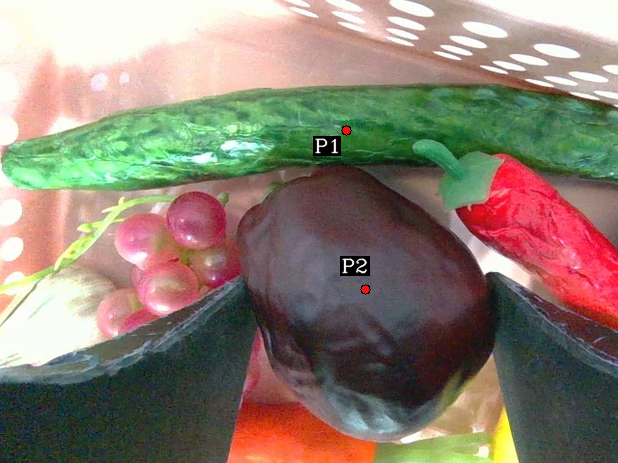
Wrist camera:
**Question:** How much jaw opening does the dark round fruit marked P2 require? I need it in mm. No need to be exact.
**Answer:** 80 millimetres

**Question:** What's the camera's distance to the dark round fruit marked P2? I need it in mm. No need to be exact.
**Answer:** 105 millimetres

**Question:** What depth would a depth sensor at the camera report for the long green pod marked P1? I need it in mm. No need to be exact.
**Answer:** 122 millimetres

